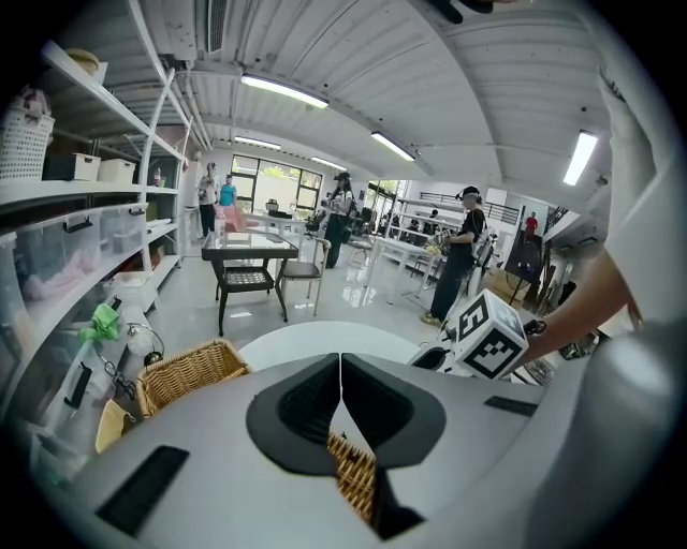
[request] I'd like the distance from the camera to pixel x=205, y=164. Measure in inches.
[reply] 133.7
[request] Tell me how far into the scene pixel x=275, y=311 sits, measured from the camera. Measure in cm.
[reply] 145.2
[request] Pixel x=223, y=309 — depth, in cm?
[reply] 98.2
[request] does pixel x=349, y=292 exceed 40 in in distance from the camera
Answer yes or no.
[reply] yes
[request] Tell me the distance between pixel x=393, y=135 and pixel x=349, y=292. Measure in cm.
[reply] 327.9
